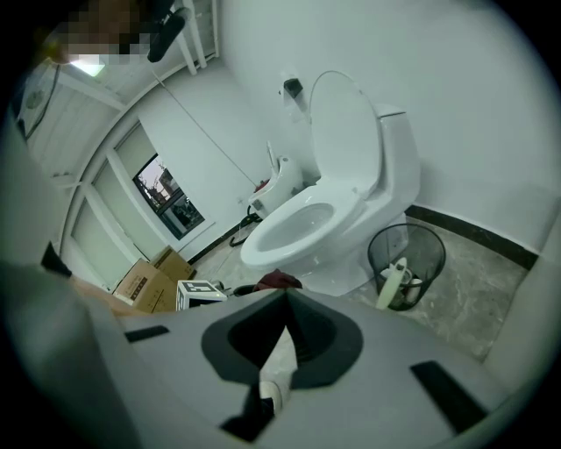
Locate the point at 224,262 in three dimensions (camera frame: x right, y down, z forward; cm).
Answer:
(-72.9, 46.2, 147.4)

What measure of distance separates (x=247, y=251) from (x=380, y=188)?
49.1cm

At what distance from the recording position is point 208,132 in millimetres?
1545

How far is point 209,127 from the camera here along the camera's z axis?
4.993 ft

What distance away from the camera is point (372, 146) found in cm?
30.9

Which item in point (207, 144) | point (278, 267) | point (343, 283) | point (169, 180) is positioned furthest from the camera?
point (169, 180)

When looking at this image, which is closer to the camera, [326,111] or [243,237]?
[326,111]

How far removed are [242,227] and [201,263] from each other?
892mm

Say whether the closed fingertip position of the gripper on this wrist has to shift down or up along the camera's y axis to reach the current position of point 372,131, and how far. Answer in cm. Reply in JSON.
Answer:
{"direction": "up", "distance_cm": 31.1}

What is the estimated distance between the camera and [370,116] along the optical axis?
264 mm

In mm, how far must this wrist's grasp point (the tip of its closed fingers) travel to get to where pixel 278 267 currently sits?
249

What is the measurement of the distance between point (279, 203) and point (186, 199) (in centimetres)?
174.5

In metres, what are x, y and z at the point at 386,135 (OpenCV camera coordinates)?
(0.274, -0.242, 0.269)

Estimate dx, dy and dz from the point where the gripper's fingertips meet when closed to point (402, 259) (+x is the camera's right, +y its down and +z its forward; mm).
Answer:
(213, 9, 77)

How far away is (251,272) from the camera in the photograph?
107.3 centimetres

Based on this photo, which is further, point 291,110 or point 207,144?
point 207,144

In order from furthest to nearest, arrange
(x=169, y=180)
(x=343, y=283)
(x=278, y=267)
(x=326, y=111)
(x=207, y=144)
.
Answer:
(x=169, y=180) > (x=207, y=144) > (x=343, y=283) > (x=326, y=111) > (x=278, y=267)

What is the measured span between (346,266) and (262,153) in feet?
6.317

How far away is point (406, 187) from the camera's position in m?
0.332

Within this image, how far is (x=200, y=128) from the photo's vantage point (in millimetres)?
1487

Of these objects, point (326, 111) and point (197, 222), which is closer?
point (326, 111)

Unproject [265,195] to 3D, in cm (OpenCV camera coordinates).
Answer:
(-20.1, -27.7, 127.2)

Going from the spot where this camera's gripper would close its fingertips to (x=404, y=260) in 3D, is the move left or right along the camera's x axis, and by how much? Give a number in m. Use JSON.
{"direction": "right", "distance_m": 0.214}

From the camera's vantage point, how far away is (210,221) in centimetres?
197.1

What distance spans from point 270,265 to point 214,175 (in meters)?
1.949

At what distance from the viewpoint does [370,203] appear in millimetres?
356

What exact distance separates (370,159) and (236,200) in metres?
1.952
